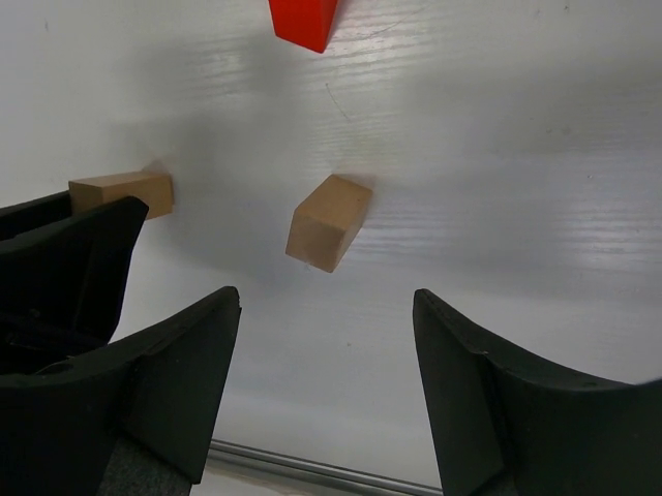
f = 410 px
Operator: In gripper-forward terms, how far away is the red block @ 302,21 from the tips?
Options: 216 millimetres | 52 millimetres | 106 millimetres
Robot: 106 millimetres
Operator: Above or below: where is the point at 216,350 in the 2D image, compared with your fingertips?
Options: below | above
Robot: below
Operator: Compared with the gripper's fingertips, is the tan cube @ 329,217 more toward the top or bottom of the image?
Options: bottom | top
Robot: top
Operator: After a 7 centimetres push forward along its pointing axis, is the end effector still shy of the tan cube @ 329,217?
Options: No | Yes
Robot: No
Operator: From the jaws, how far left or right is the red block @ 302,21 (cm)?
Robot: Left 1.1 centimetres.
